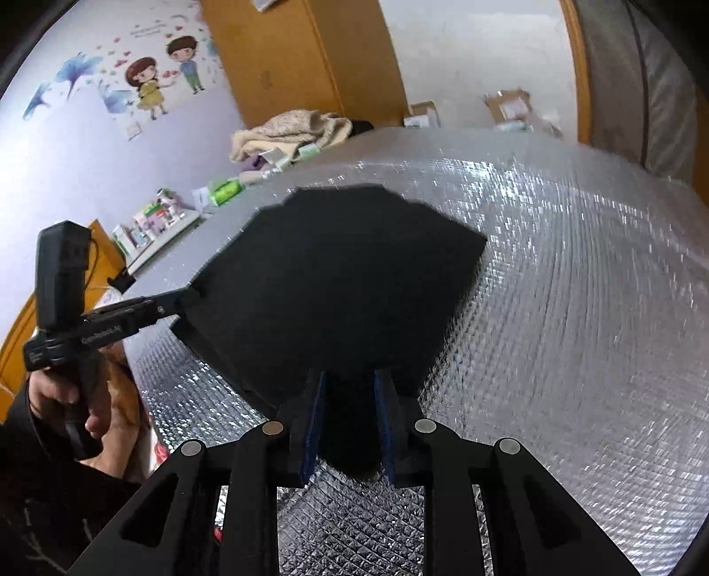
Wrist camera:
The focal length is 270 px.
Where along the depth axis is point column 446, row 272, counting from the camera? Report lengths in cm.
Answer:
Approximately 16.4 cm.
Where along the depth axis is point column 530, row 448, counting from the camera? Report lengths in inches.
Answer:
Roughly 3.8 in from the viewpoint.
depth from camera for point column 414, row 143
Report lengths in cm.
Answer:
Maybe 43.0 cm.
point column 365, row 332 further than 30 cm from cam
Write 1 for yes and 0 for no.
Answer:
0
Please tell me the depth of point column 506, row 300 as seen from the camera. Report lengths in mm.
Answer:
Depth: 159 mm.
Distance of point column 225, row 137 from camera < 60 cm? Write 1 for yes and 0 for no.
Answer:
0
